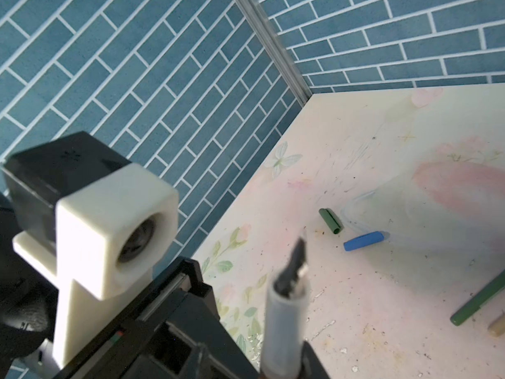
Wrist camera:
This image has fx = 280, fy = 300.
Should an alarm that triggers when the blue cap at column 363, row 241 is left of the gripper in the camera view stay silent?
A: no
B: yes
Answer: B
Sweeping your eyes across from the right edge, would the blue cap at column 363, row 241 be seen before or after the midpoint?
A: after
B: before
Answer: B
